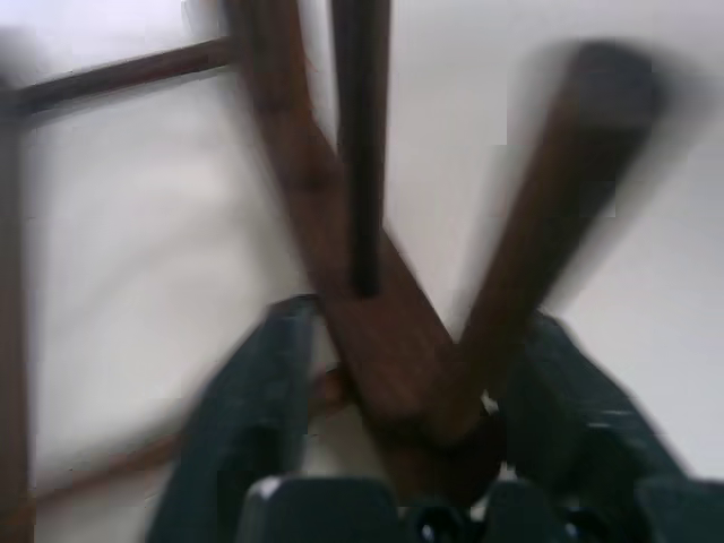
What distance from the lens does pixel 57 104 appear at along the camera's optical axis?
176 millimetres

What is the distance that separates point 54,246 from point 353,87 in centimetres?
11.5

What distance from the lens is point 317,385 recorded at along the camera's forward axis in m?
0.10

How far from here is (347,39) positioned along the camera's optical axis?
6.4 centimetres

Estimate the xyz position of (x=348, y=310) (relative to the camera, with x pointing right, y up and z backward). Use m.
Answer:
(-0.003, -0.008, -0.099)

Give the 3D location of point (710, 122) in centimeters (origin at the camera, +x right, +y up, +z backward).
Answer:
(12.1, 5.2, -15.1)

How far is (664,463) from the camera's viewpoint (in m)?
0.06

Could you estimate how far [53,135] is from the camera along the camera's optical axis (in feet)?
0.54

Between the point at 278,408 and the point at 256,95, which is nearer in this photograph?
the point at 278,408

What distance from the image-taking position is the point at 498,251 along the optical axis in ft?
0.20

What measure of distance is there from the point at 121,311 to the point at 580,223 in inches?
4.49

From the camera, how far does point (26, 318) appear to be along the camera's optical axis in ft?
0.39

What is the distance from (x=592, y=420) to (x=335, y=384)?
5.4 cm

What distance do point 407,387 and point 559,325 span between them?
0.105ft

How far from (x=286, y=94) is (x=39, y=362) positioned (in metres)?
0.10

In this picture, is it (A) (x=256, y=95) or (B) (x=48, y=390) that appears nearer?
(B) (x=48, y=390)

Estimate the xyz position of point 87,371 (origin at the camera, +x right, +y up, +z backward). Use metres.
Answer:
(-0.068, -0.025, -0.111)

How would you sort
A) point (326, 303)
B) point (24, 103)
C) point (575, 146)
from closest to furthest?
point (575, 146) < point (326, 303) < point (24, 103)

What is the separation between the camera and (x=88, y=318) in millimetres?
120

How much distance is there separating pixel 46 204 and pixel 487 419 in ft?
0.49

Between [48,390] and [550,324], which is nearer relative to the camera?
[550,324]

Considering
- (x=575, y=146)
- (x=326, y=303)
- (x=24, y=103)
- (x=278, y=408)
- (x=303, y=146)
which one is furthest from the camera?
(x=24, y=103)

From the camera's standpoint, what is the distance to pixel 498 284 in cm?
6.3
